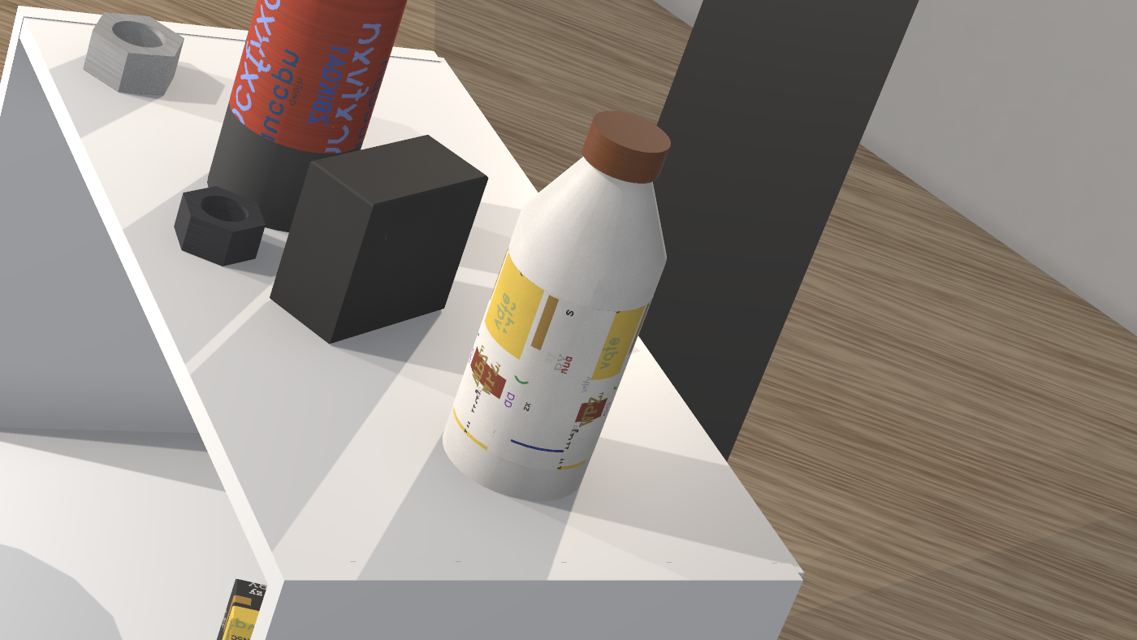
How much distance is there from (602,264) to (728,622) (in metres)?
0.157

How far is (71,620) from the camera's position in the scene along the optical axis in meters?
1.215

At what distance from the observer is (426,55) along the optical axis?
130.5 centimetres

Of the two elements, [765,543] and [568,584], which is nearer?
[568,584]

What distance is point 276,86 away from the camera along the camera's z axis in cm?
107.3

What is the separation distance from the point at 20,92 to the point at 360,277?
0.917 feet

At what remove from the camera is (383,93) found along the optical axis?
1252 millimetres

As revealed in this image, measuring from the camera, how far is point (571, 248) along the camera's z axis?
93.6 centimetres

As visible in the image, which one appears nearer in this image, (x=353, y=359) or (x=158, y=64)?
(x=353, y=359)

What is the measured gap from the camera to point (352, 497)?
0.951 meters

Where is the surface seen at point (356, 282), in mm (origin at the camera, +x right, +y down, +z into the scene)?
(-84, -15, 1027)

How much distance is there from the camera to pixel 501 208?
3.896 feet

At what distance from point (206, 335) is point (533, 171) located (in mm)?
3035

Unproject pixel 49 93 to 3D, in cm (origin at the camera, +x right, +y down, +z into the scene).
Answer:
(-23.4, -10.2, 116.1)

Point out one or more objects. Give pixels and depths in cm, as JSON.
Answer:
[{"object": "nut", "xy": [133, 54], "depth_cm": 115.8}, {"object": "box", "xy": [377, 237], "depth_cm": 102.0}]

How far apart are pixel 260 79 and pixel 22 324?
11.22 inches

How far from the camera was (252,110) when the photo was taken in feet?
3.554

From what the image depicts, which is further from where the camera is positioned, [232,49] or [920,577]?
[920,577]
